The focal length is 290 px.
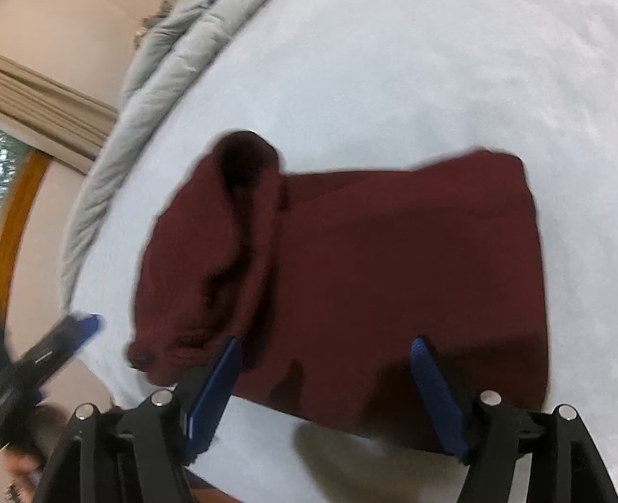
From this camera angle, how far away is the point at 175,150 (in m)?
0.528

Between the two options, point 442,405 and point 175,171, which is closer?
point 442,405

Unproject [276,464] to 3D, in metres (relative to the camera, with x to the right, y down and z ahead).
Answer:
(-0.028, 0.162, 0.176)

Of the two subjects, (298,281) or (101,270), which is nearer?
(298,281)

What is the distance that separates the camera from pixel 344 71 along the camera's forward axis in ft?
0.942

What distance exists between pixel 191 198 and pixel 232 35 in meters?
0.798

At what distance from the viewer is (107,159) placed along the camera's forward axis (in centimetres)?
66.3

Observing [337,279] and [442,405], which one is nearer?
[442,405]

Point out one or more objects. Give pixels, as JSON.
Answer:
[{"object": "pants", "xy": [241, 222]}]

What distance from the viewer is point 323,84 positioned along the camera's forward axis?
30.1 centimetres

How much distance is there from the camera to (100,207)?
2.254 feet

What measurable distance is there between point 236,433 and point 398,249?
20.2 centimetres

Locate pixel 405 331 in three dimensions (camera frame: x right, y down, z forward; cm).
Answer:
(4.7, 3.9, 13.2)

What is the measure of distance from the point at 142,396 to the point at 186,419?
356 millimetres

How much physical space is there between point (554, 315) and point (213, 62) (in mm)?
933

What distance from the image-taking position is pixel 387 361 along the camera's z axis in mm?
131

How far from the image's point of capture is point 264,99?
0.373 m

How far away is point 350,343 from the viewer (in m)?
0.146
